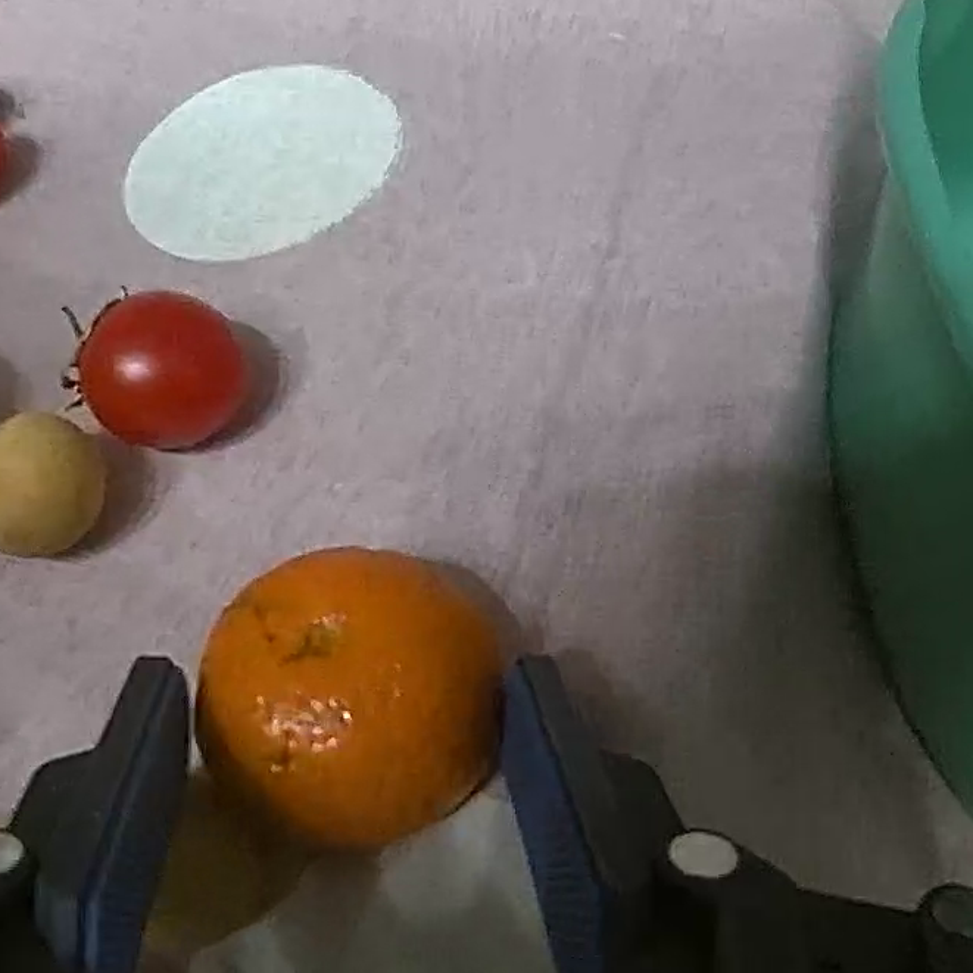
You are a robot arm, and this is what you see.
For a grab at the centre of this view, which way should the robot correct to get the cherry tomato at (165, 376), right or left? left
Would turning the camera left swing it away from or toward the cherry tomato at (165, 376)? toward
